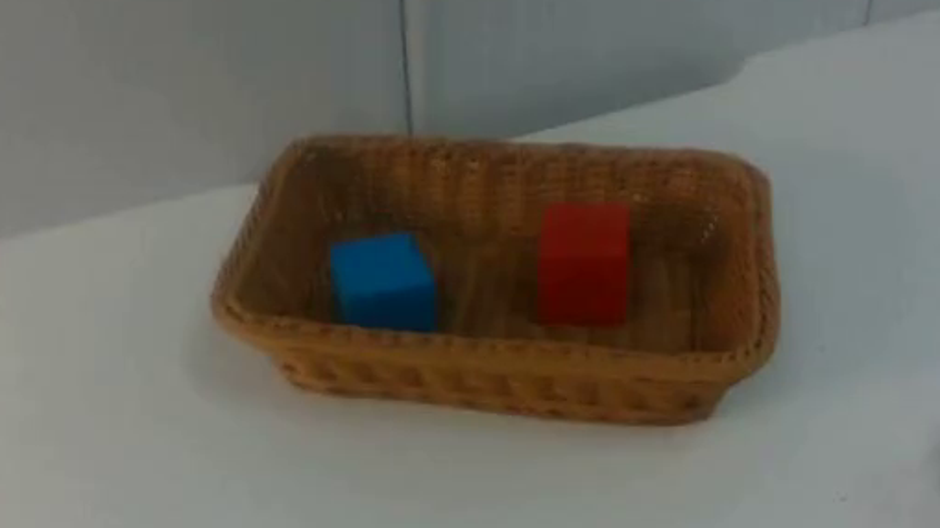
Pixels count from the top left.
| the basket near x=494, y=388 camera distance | 599 millimetres. |
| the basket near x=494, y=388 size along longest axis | 294 millimetres. |
